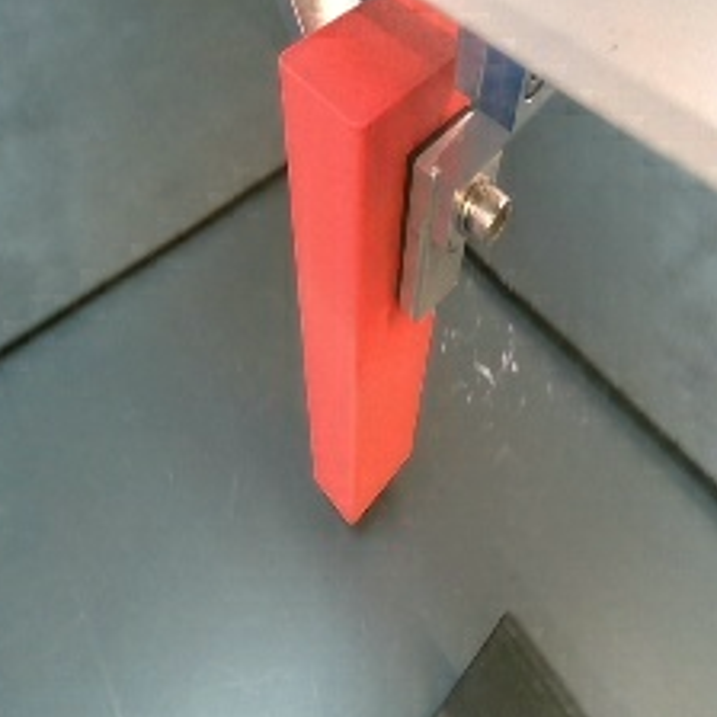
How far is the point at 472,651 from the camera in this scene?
0.211 metres

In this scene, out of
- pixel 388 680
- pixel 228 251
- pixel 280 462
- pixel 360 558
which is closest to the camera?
pixel 388 680

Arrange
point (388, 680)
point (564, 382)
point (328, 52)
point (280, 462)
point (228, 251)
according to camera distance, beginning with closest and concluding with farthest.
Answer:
point (328, 52) → point (388, 680) → point (280, 462) → point (564, 382) → point (228, 251)

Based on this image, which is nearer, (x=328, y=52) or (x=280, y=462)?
(x=328, y=52)

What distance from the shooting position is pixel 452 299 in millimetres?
300

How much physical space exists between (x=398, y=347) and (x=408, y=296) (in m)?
0.025

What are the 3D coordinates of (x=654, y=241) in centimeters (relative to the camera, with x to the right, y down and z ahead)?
(14.9, -4.4, 25.2)

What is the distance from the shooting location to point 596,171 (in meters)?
0.268

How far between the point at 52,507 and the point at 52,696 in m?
0.066

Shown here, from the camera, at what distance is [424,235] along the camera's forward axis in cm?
12.3

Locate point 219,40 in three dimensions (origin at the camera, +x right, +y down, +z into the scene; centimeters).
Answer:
(-9.0, -15.4, 31.8)

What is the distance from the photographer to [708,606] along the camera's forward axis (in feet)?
0.719

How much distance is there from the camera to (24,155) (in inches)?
10.74

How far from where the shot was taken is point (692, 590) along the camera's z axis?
0.729ft

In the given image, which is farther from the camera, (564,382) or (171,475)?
(564,382)

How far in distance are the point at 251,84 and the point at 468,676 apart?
0.955 feet

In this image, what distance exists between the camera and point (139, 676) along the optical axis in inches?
8.13

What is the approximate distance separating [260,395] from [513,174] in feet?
0.573

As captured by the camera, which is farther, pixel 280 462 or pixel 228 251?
pixel 228 251

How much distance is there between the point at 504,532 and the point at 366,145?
0.175 metres

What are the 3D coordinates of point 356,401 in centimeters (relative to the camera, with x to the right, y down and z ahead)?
(-0.1, 1.0, 16.0)

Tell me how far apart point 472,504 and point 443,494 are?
0.014 metres

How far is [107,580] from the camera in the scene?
8.83 inches
